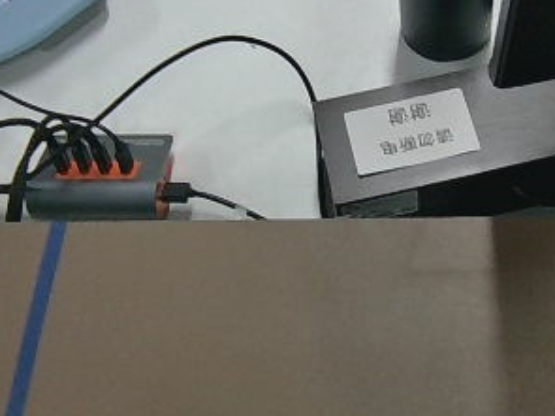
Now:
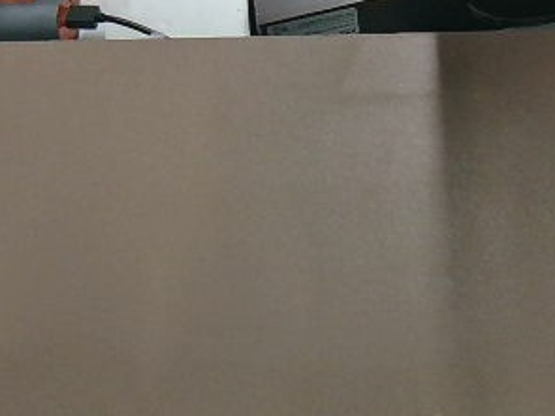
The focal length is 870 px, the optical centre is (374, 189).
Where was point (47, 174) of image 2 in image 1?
[159, 336]
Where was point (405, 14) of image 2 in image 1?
[459, 196]
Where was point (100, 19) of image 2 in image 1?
[191, 194]
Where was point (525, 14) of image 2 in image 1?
out of view
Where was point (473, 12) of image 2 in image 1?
[517, 193]
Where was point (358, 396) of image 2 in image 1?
out of view
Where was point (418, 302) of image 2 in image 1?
out of view
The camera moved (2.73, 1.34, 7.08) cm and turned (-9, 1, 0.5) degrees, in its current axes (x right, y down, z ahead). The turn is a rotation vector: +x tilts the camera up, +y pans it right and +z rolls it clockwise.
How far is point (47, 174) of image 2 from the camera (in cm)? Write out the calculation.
Same point in image 1: (159, 336)
Lens distortion: small
With the camera's turn undone = (159, 336) rotated by (9, -1, -0.5) degrees = (147, 200)
Disparity in x = 147 - 47 = 100 px
Pixels from centre = 147 - 374 = -227 px
Depth = (focal length × move right - pixels from centre × move ahead) / disparity = (870 × 2.73 - (-227) × 7.08) / 100 = (2375.1 - (-1607.16)) / 100 = 3982.26 / 100 = 39.8 cm
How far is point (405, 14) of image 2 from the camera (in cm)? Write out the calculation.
Same point in image 1: (459, 196)
Lens distortion: small
With the camera's turn undone = (459, 196) rotated by (9, -1, -0.5) degrees = (444, 58)
Disparity in y = 58 - 14 = 44 px
Pixels from centre = 58 - 189 = -131 px
Depth = (focal length × move down - pixels from centre × move ahead) / disparity = (870 × 1.34 - (-131) × 7.08) / 44 = (1165.8 - (-927.48)) / 44 = 2093.28 / 44 = 47.6 cm
